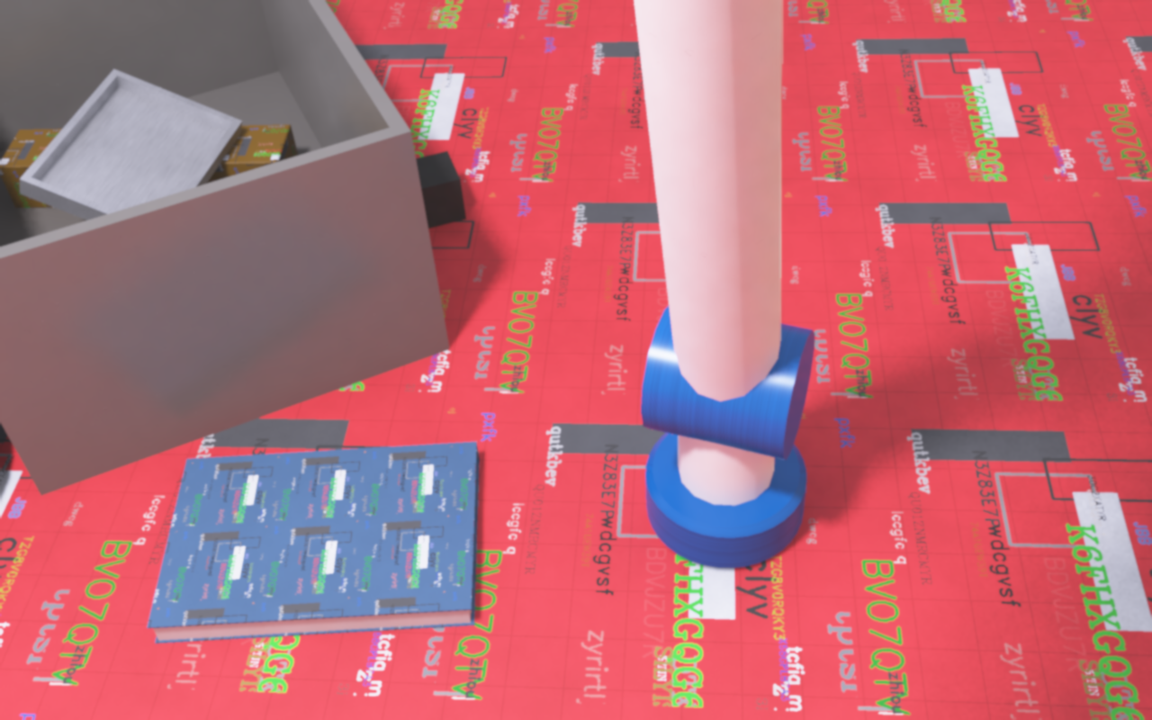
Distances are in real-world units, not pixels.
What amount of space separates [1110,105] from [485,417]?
54.4cm

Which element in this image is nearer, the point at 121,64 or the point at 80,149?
the point at 80,149

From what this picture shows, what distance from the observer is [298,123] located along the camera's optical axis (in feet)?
3.367

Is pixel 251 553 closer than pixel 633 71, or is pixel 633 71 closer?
pixel 251 553

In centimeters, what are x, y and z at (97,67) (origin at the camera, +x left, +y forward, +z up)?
(37.0, 101.3, 22.6)

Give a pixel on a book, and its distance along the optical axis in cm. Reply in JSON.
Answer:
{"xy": [320, 544], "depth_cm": 71.9}

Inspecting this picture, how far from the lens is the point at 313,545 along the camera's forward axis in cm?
71.8

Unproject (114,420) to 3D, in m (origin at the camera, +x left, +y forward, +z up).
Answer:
(0.269, 0.763, -0.035)

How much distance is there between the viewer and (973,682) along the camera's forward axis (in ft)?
2.145

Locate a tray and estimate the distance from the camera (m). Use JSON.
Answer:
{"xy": [129, 149], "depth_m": 0.908}

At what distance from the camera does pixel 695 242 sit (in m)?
0.537

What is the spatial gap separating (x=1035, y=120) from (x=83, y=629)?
743mm

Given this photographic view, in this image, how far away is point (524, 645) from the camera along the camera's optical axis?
0.684m

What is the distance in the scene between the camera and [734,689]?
0.659 meters

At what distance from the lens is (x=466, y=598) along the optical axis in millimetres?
688

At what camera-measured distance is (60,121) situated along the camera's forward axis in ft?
3.374

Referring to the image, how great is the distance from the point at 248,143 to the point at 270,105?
0.112m

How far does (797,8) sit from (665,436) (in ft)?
1.724

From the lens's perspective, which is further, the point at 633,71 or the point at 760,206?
the point at 633,71
